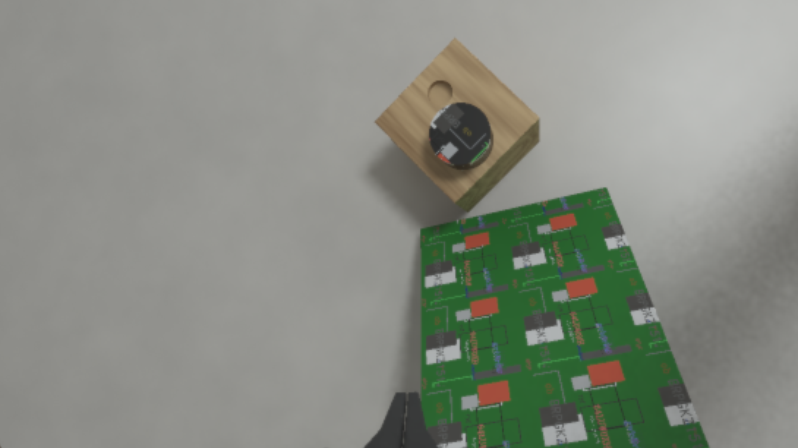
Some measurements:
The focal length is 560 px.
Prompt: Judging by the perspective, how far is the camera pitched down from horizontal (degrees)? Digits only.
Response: 75

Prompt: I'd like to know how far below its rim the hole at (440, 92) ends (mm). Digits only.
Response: 6

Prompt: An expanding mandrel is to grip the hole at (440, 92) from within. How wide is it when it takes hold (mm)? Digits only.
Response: 18

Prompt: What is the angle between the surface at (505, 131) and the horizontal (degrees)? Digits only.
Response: 0

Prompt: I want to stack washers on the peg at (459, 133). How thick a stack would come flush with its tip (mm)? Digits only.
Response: 22

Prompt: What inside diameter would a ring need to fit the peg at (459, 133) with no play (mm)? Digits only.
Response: 40

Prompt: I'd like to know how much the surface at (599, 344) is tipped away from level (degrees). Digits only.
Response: 43

